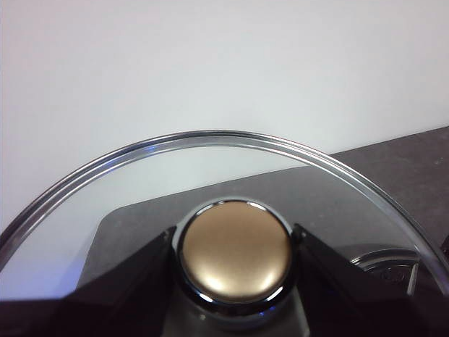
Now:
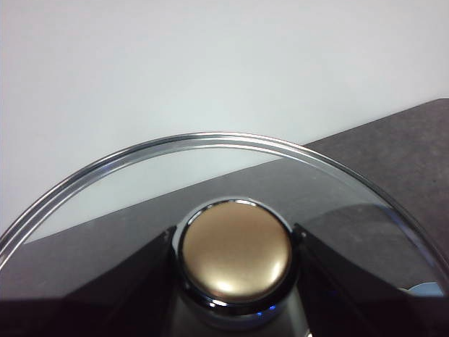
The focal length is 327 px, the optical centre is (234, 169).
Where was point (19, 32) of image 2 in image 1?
[166, 18]
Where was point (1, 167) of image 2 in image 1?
[143, 136]
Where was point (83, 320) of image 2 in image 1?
on the gripper
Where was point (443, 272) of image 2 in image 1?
moved
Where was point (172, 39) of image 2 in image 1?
[295, 21]
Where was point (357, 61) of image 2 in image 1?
out of view
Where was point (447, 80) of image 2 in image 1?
out of view
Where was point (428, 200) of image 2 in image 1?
out of view
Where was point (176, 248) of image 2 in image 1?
on the gripper
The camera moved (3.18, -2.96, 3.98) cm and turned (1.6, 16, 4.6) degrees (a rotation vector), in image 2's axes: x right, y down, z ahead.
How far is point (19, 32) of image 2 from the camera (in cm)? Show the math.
Match in image 1: (166, 18)
Lens distortion: small
Without the rotation = (166, 18) rotated by (-1.6, -16, -4.6) degrees = (50, 23)
Disparity in x = 50 - 19 = 31 px
Pixels from centre = 50 - 234 = -184 px
Depth = (focal length · move right - pixels from centre · move ahead) / disparity = (327 · 3.18 - (-184) · 3.98) / 31 = (1039.86 - (-732.32)) / 31 = 1772.18 / 31 = 57.2 cm
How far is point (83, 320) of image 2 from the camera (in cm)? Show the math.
Match in image 1: it moves with the camera, so can't triangulate
Depth by eye ≈ 6.2 cm
